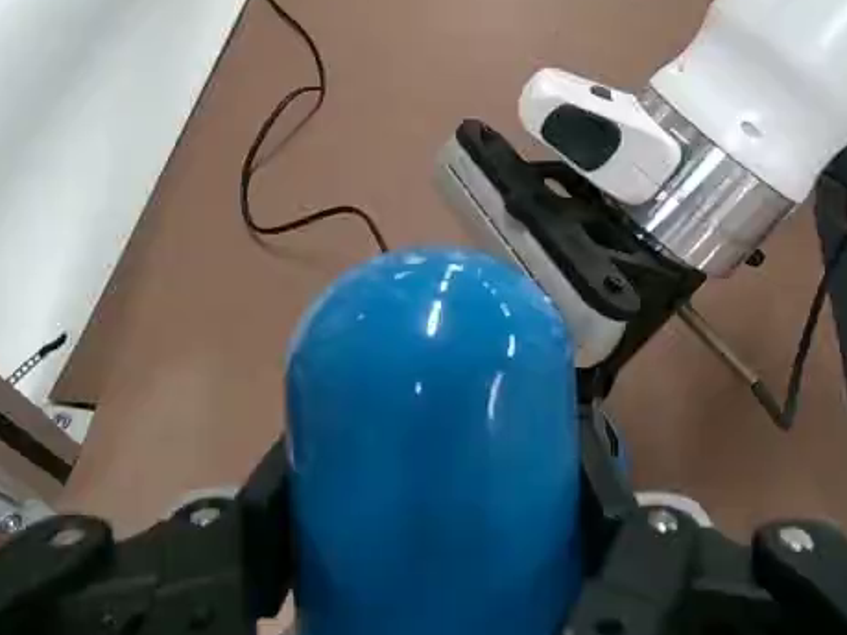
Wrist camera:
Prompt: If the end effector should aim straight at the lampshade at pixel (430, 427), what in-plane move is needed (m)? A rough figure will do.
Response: Left 0.00 m, then up 0.02 m

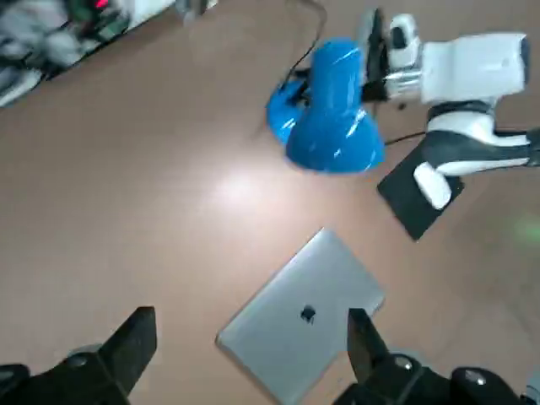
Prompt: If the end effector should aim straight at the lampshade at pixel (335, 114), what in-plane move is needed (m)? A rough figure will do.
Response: Right 0.07 m, then up 0.12 m

